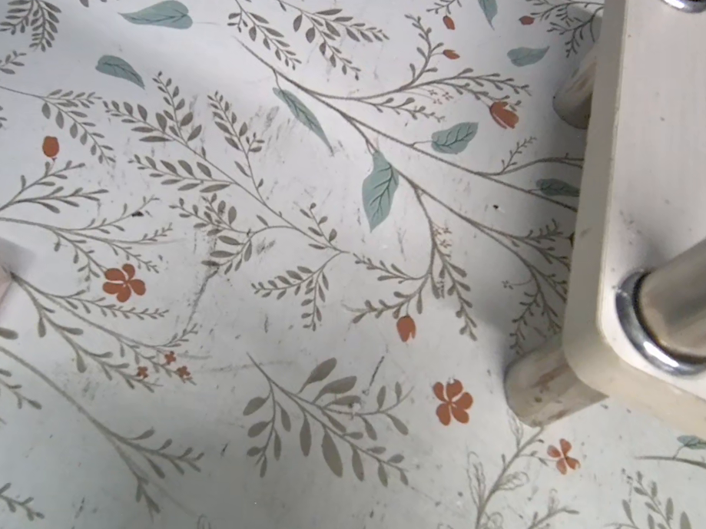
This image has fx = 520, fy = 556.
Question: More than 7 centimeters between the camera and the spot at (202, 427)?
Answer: Yes.

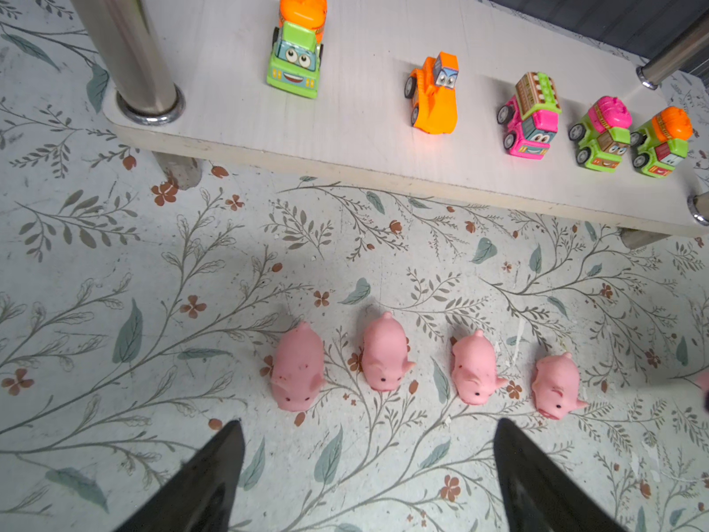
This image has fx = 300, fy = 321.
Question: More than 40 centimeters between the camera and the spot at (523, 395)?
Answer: No.

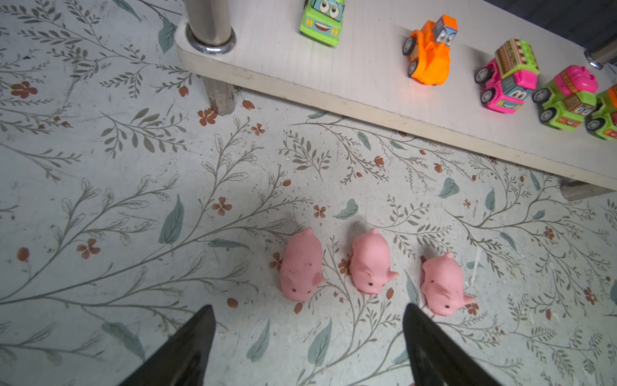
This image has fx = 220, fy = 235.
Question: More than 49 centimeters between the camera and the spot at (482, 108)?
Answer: No.

